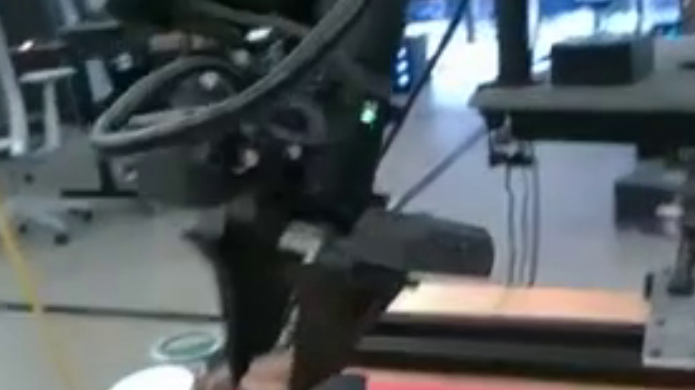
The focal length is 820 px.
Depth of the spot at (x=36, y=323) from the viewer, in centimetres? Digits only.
315.6
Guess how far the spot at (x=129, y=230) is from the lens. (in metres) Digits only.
4.203
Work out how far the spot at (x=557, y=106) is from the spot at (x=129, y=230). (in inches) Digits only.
137.7
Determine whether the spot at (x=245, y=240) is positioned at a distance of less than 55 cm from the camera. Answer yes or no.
Yes.
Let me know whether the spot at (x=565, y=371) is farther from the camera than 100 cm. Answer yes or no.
No.
